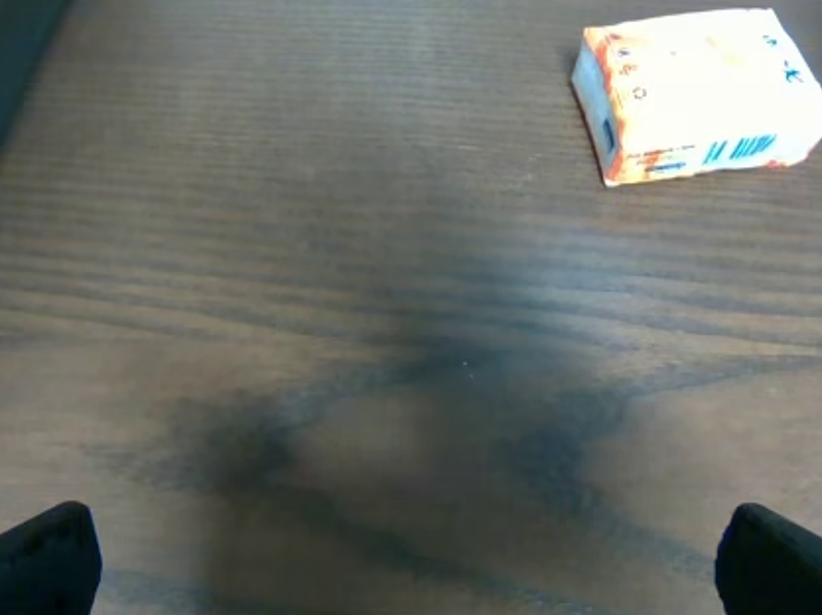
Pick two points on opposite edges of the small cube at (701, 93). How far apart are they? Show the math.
Real size ≈ 5.5 cm
Opposite edges: (692, 15), (711, 169)
Size in pixels = √((711 − 692)² + (169 − 15)²) = 155 px
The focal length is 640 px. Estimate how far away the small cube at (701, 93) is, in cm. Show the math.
Depth = focal length × real size / size in pixels = 640 × 5.5 / 155 = 22.7 cm
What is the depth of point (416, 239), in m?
0.22
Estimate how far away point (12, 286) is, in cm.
21.2
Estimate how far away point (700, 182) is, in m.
0.23
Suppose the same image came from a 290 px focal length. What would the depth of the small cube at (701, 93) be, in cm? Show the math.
Depth = focal length × real size / size in pixels = 290 × 5.5 / 155 = 10.3 cm
